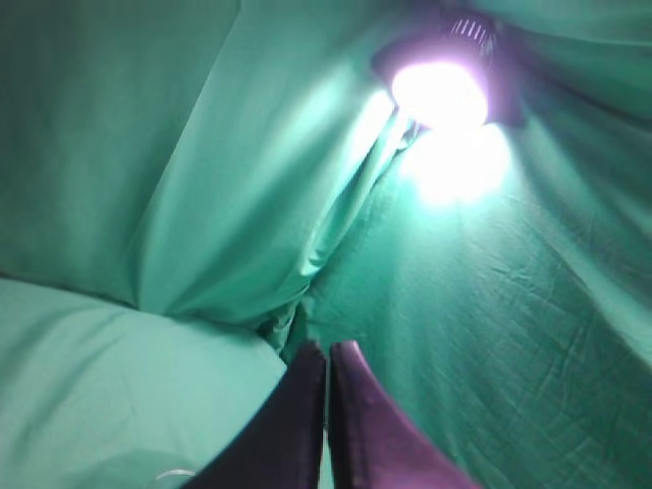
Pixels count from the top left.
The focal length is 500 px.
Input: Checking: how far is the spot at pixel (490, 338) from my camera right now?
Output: ~28.3 in
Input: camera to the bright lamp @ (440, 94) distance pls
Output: ~34.8 in
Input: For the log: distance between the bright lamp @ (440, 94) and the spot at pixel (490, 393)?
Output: ~19.7 in
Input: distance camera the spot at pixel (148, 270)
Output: ~35.1 in
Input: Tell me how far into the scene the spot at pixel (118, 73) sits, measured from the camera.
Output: ~29.2 in
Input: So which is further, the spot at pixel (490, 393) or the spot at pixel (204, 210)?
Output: The spot at pixel (204, 210)
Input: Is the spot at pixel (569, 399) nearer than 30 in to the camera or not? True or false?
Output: True
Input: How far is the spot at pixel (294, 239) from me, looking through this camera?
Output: ~38.2 in
